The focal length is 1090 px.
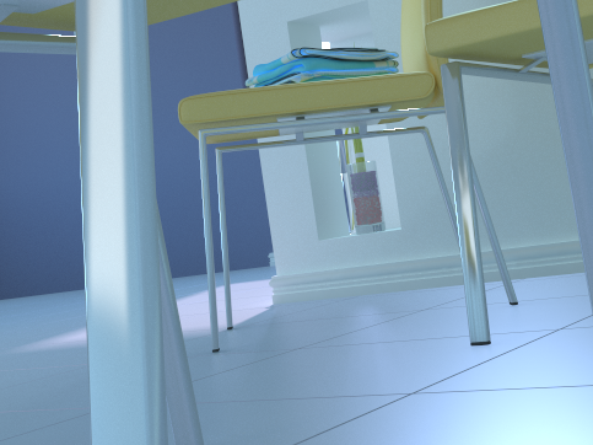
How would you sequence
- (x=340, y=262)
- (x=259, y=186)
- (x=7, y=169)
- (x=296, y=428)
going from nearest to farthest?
(x=296, y=428) → (x=340, y=262) → (x=259, y=186) → (x=7, y=169)

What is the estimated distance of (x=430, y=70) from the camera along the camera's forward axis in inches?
67.6

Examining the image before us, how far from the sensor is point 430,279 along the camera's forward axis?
225 cm

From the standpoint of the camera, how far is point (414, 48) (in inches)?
73.7

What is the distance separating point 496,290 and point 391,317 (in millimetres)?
290

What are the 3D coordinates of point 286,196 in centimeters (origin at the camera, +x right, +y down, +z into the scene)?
(-2, -6, 246)

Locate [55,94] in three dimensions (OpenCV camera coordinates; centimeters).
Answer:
(-131, -70, 607)

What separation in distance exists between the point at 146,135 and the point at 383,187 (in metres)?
2.41

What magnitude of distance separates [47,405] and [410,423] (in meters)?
0.61

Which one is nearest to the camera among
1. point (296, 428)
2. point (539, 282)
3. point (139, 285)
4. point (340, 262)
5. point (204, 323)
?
point (139, 285)

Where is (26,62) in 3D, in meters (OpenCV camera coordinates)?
(-1.50, -0.89, 6.18)

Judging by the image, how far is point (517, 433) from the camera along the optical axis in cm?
76

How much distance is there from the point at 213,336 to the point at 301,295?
32.9 inches

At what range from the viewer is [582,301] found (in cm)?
154

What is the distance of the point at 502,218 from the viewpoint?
84.7 inches

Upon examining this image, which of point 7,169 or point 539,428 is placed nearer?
point 539,428

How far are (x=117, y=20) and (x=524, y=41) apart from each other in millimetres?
955

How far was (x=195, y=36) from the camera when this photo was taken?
17.9 ft

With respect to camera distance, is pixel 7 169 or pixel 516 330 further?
pixel 7 169

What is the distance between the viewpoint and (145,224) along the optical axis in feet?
1.05

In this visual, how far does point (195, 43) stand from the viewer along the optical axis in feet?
17.9

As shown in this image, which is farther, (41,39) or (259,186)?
(259,186)

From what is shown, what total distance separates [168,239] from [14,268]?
3.95 ft
